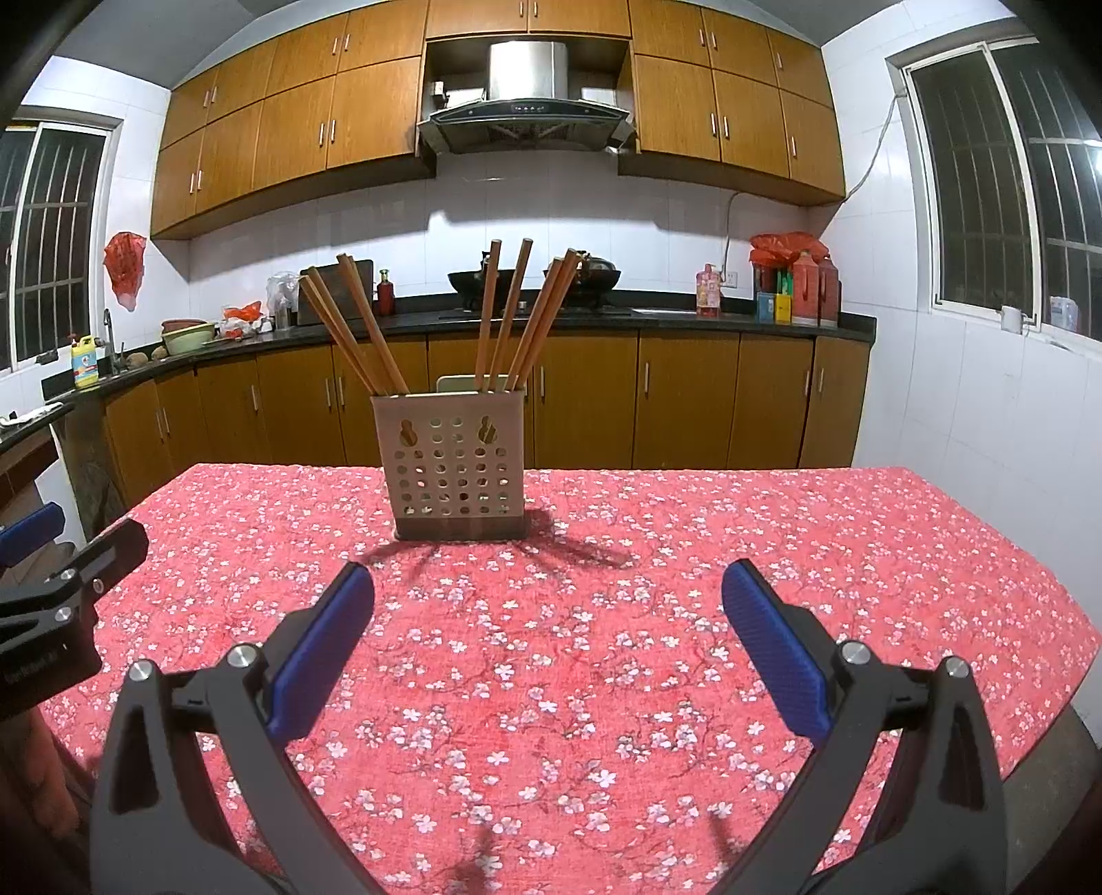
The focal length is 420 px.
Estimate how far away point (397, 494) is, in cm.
37.2
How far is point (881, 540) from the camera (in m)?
0.358
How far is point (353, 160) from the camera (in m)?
1.312
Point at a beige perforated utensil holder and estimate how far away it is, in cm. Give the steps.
Location: (453, 451)
Opposite edges: (384, 467), (523, 465)
Apparent size = √((523 − 384)² + (467 − 465)²) = 139 px
Real size ≈ 12.6 cm
Distance from the camera = focal length × real size / apparent size = 420 × 12.6 / 139 = 38.1 cm
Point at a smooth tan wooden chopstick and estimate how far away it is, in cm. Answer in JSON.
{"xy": [537, 306], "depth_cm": 29.2}
